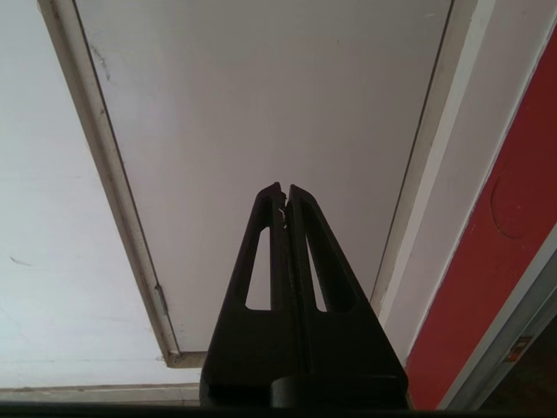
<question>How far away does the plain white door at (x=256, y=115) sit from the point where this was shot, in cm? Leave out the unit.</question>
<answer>58.1</answer>
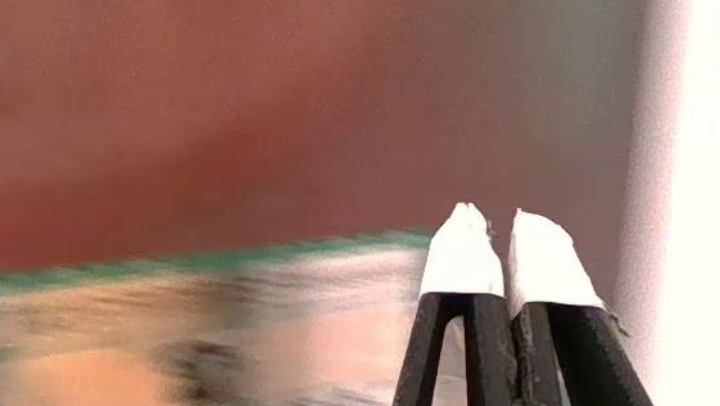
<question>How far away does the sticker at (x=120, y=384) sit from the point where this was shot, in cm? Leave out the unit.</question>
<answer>34.2</answer>
